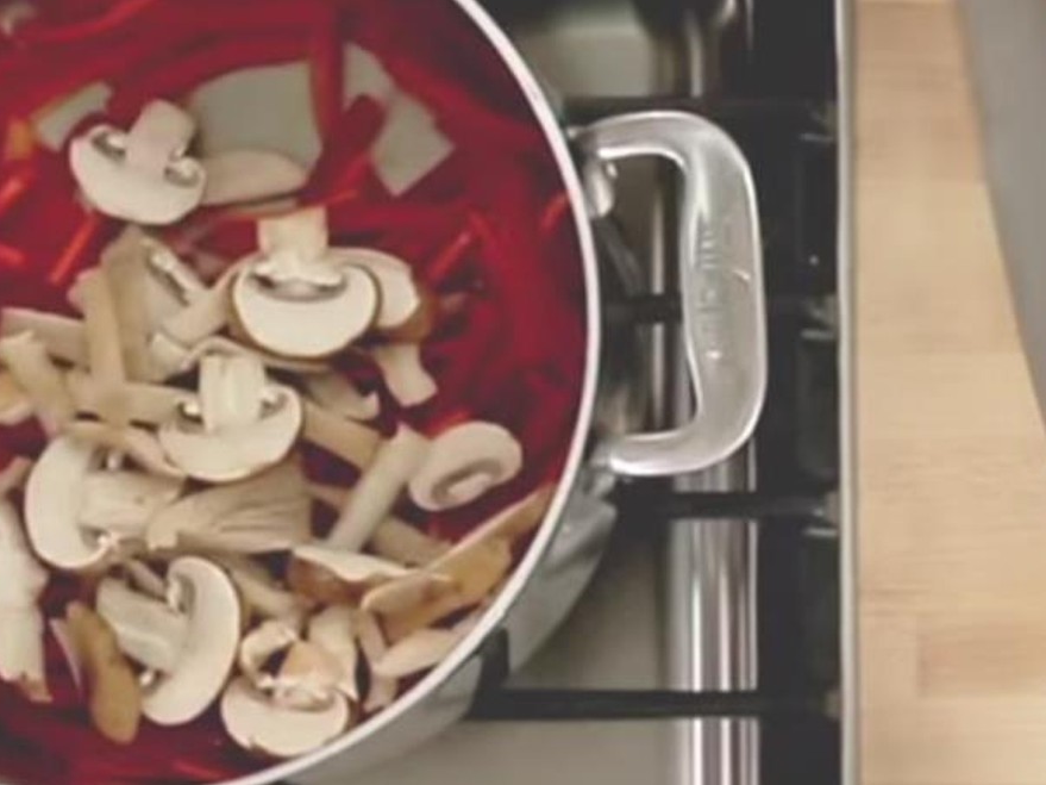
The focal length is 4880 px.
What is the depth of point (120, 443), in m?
1.355
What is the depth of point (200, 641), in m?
1.340
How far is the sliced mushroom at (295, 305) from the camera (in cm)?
134.4
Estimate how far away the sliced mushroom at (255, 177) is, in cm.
138.5
